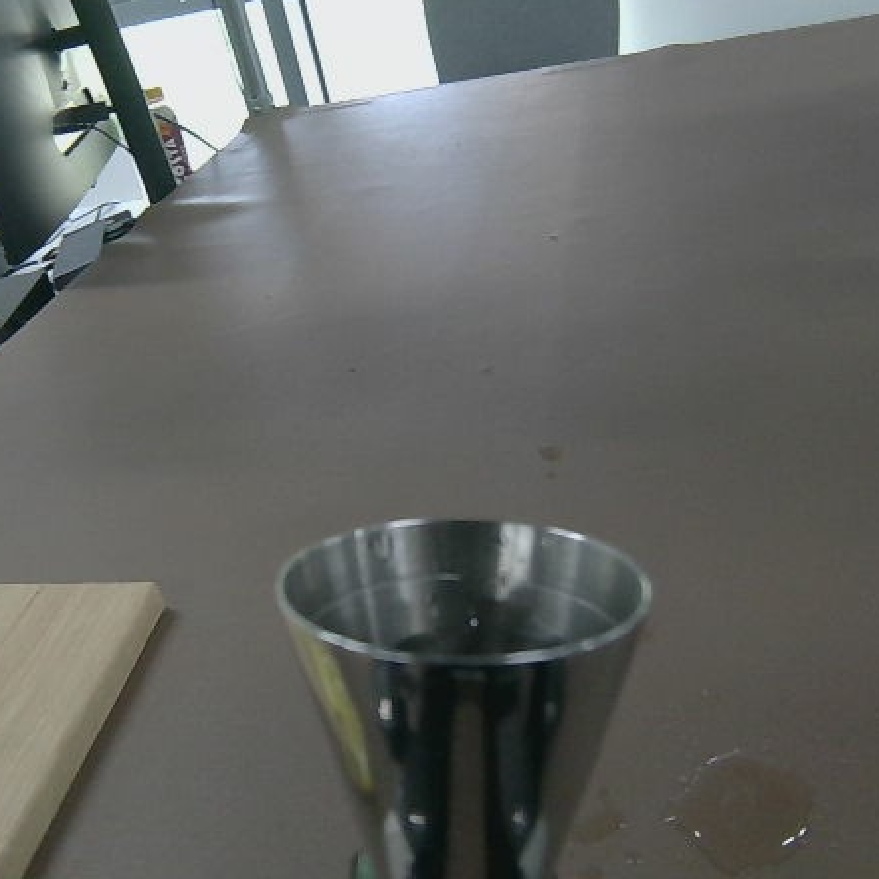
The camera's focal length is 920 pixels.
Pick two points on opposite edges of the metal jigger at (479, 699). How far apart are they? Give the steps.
Physical size ≈ 3.8 cm
Endpoints: (317, 699), (614, 699)
Apparent size = 614 − 317 = 297 px
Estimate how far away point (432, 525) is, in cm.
14.9
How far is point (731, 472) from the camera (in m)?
0.455
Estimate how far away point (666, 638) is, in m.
0.376
